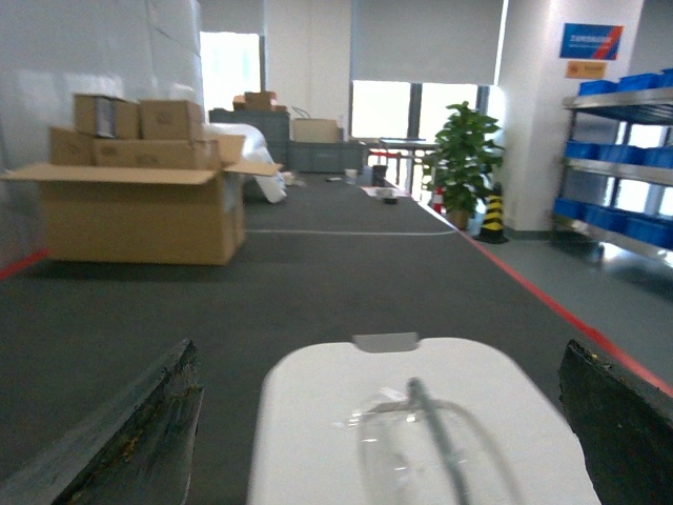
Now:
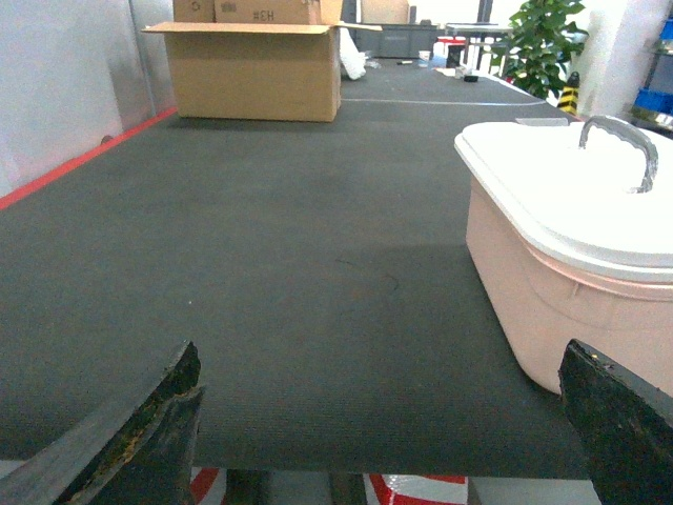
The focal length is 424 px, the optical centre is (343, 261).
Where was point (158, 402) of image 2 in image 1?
on the gripper
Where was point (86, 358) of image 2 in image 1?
out of view
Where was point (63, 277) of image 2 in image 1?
out of view
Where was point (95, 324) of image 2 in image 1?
out of view
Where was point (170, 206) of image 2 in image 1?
out of view
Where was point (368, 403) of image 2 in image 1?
out of view
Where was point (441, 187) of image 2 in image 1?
hidden
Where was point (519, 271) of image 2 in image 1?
out of view
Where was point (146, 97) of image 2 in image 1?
[15, 239]
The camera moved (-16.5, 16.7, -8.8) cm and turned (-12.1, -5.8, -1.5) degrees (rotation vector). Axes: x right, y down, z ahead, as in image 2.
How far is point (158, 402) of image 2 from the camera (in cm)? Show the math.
In image 1: it moves with the camera, so can't triangulate
Depth by eye ≈ 8.0 cm
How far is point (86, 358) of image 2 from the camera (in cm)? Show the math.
In image 1: out of view, so can't triangulate
Depth by eye ≈ 40.1 cm
